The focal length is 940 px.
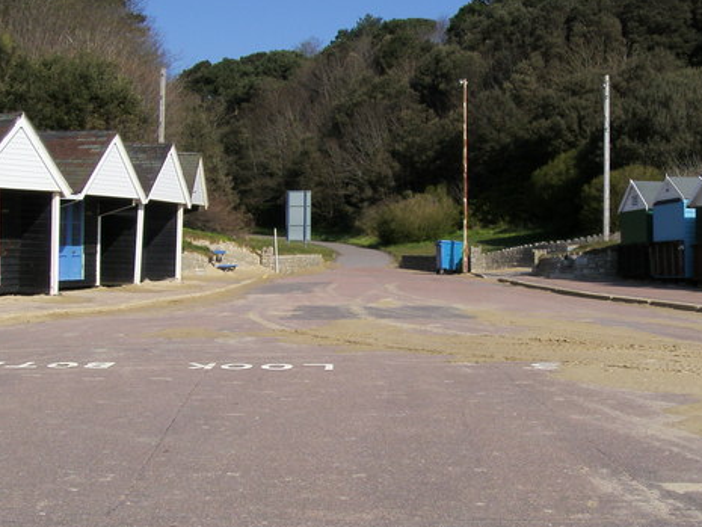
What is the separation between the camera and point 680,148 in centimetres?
5450

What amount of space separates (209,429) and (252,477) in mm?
1814

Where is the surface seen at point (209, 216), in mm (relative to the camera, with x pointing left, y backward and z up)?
(8539, -56616, 2807)

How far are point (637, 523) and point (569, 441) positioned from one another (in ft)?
7.65

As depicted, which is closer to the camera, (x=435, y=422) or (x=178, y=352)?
(x=435, y=422)

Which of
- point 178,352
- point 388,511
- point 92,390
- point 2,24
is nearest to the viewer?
point 388,511

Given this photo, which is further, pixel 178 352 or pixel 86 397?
pixel 178 352

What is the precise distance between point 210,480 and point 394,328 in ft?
37.8

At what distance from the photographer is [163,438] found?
8.09m

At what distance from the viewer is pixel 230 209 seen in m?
59.9

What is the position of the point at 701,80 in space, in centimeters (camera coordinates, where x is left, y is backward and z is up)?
(-2160, -5802, 1125)

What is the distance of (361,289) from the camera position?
105 ft

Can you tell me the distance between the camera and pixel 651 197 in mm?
37228

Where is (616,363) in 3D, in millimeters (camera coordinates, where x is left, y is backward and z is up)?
(-3739, -13114, -1402)

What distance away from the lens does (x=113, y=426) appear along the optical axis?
8.61 m

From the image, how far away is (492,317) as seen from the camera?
67.5 ft

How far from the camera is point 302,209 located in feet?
168

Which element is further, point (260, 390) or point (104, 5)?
point (104, 5)

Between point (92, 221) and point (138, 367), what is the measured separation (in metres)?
17.5

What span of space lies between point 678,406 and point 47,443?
6251 millimetres

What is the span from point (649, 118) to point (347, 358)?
47688mm

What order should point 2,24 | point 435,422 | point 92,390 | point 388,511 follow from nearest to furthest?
point 388,511, point 435,422, point 92,390, point 2,24

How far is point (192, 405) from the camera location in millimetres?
9751
